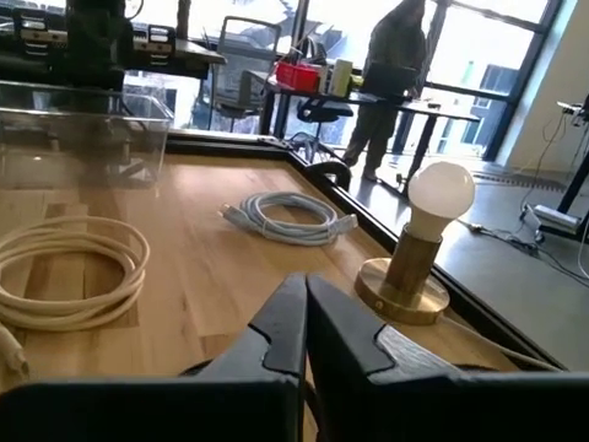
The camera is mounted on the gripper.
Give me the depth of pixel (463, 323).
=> 41.4 centimetres from the camera.
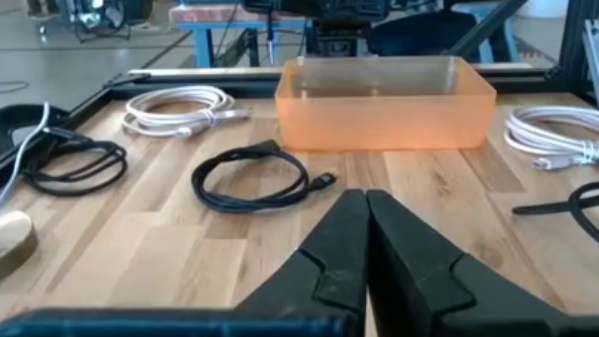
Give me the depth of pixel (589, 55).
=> 67.8 centimetres from the camera.
